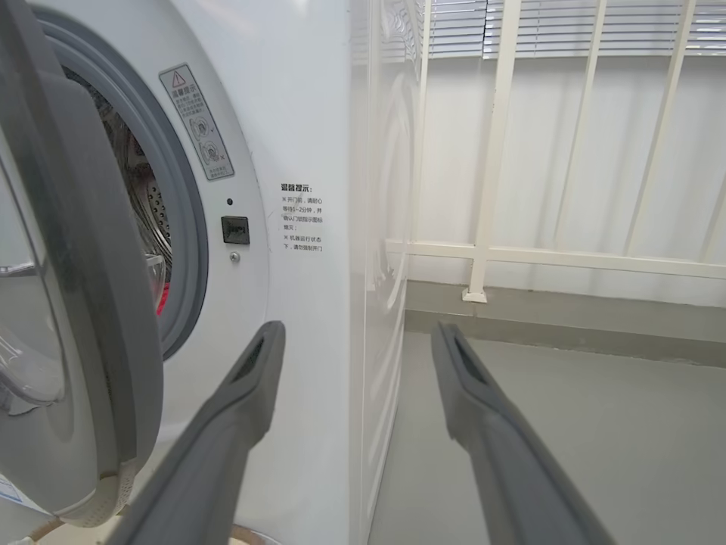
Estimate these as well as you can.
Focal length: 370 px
1. Which sits in front relative to the camera, point (673, 520) or the washing machine at pixel (309, 113)? Reply in plain English.
That's the washing machine at pixel (309, 113).
2. Which sits in front relative to the camera, point (632, 492) or point (623, 171)? Reply in plain English.
That's point (632, 492).
3. Which sits in front relative to the camera, point (661, 233) or point (130, 103)? Reply in plain English.
That's point (130, 103).
4. Depth estimate for point (527, 109), please. No need to be exact. Reply in plain English.
Roughly 968 mm from the viewpoint.
5. Find the depth of point (684, 345). No need to be exact. Reply in plain English.
Roughly 896 mm from the viewpoint.
